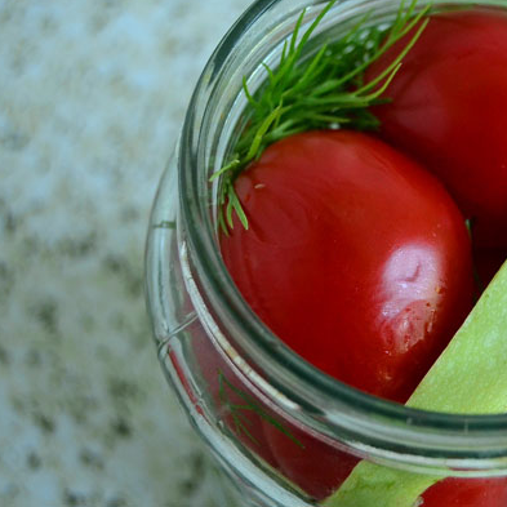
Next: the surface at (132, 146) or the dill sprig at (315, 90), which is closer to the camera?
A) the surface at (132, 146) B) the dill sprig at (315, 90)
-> B
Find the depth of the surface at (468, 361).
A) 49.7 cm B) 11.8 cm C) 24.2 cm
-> C
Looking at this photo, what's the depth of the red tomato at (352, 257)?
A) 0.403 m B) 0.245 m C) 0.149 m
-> B
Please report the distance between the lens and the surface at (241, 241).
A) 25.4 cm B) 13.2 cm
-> A
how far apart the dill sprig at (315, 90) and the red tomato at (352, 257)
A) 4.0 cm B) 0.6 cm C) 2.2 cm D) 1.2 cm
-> A
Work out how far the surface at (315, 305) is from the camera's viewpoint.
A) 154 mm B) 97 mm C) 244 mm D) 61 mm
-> C
